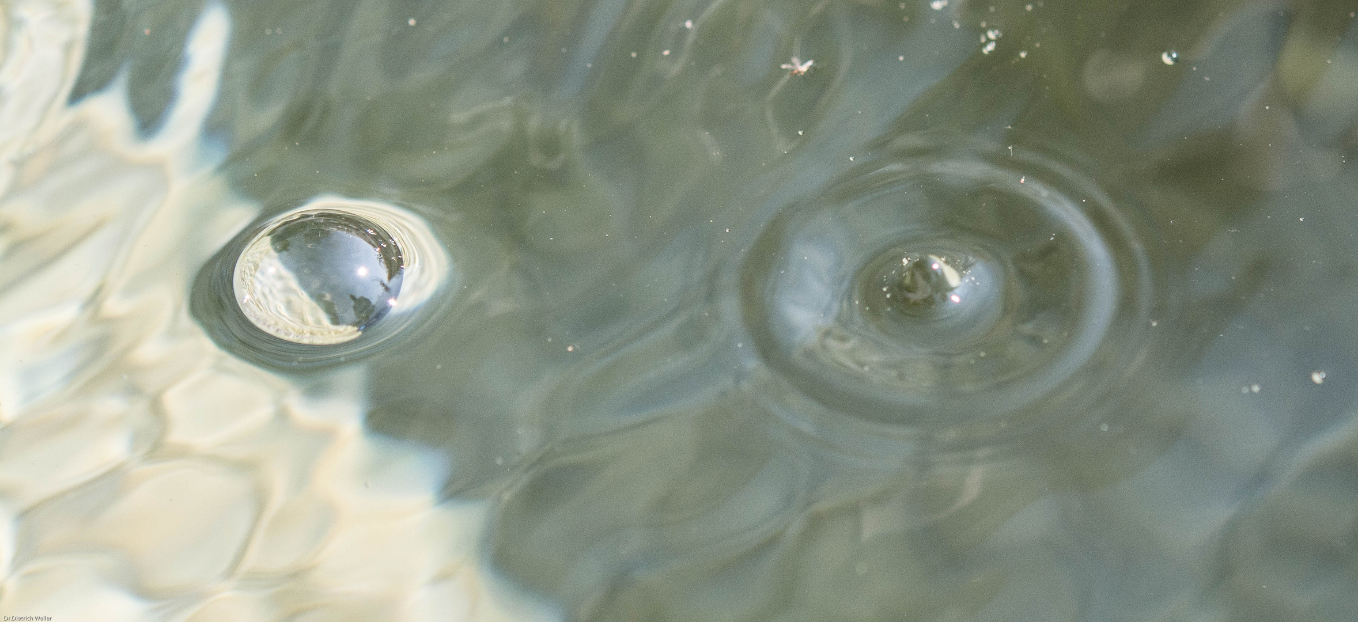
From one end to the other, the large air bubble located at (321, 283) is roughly 0.028 meters.
